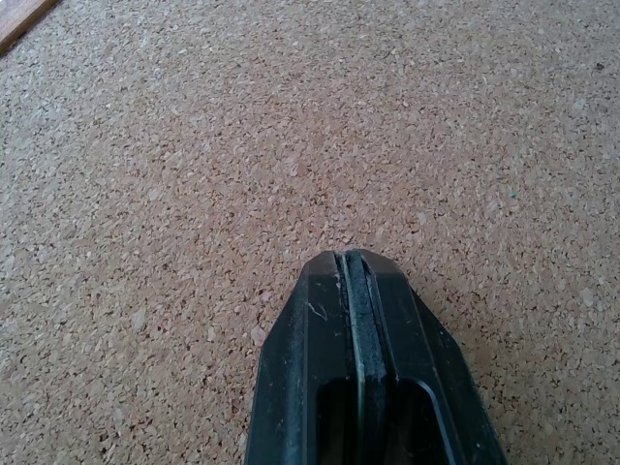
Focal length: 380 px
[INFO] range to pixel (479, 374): 9.4cm
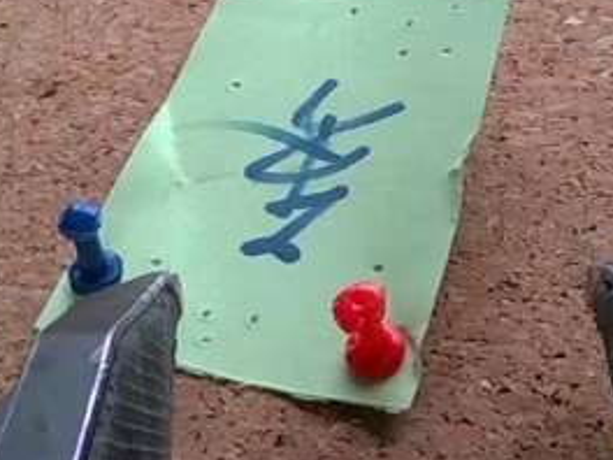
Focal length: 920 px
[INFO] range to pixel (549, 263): 11.9cm
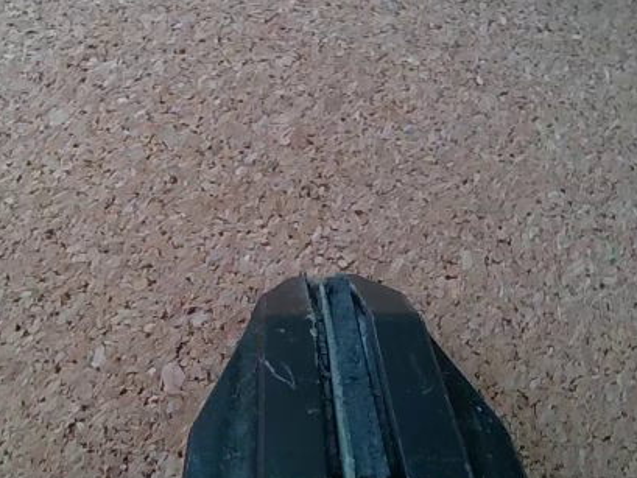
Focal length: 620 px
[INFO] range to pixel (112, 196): 10.9cm
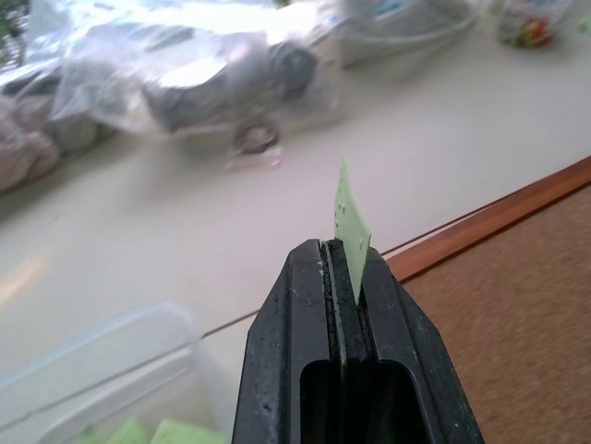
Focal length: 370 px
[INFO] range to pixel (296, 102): 35.8cm
